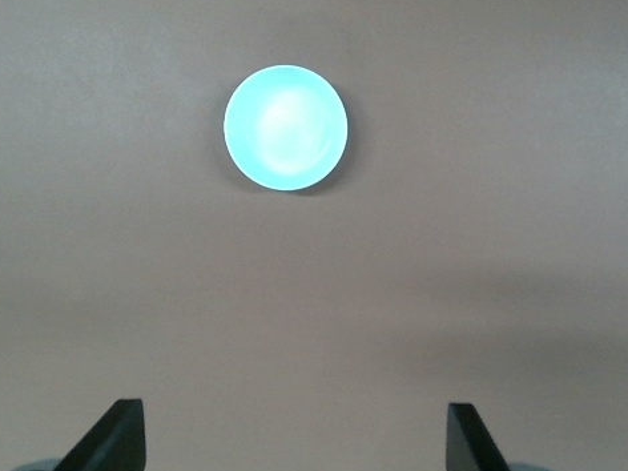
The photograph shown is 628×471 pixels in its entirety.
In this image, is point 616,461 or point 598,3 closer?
point 598,3

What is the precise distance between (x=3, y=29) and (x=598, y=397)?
75.1 cm

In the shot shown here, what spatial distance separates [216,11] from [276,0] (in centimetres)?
6.2

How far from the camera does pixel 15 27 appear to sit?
0.533 m

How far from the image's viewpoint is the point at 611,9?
50.5cm

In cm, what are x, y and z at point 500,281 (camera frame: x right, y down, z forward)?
(20.3, 5.0, 55.1)

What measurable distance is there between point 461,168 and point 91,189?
1.289ft

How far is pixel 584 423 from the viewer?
1.874 ft

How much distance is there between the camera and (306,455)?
23.26 inches

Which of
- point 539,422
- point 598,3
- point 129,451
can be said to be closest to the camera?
point 129,451

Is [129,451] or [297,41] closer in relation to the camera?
[129,451]

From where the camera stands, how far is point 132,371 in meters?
0.584

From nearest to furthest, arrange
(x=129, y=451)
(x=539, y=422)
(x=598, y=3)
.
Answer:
1. (x=129, y=451)
2. (x=598, y=3)
3. (x=539, y=422)

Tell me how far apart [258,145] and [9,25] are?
0.283 meters

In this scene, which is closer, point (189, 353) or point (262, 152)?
point (262, 152)

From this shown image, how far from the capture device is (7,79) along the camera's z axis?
0.541 metres

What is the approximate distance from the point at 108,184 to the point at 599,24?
21.13 inches

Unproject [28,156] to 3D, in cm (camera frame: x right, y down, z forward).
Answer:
(-30.2, -8.4, 55.3)

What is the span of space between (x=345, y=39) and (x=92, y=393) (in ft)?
1.563

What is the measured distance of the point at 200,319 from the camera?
0.572 m

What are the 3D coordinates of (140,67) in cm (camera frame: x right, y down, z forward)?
(-17.9, -17.4, 53.4)

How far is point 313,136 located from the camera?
0.529 meters

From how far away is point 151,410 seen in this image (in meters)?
0.590
